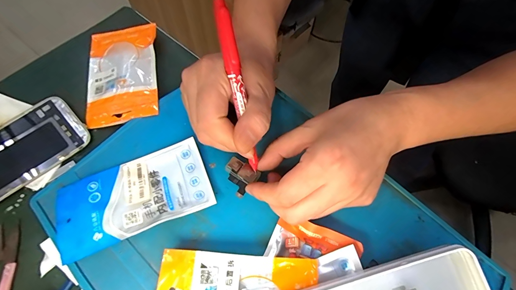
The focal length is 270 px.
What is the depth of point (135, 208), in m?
0.225
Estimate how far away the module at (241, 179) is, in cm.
24.1
